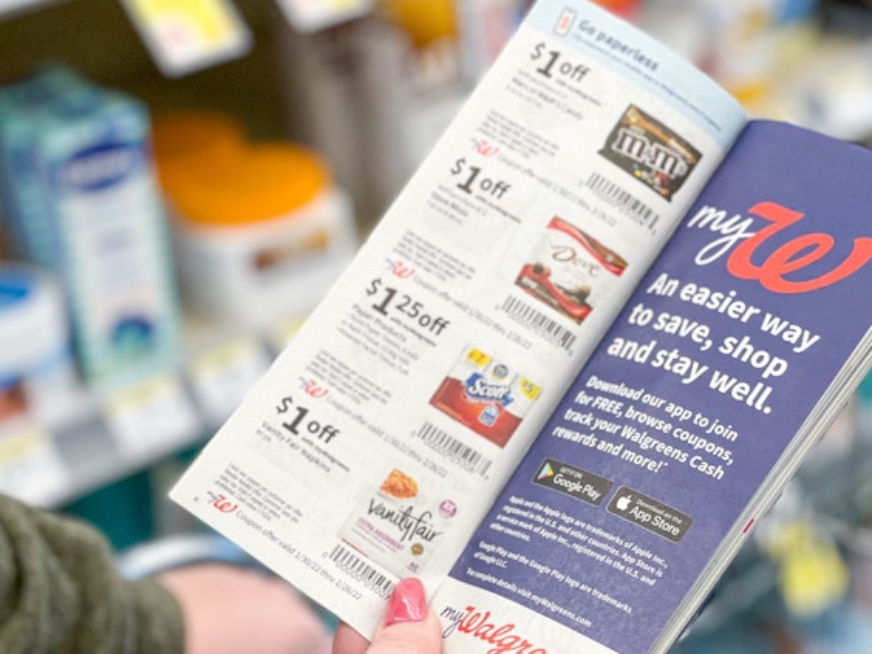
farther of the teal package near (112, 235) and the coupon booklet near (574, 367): The teal package.
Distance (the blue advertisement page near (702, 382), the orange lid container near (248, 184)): 24.8 inches.
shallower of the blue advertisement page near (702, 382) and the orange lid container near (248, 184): The blue advertisement page.
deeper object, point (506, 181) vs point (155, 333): Point (155, 333).
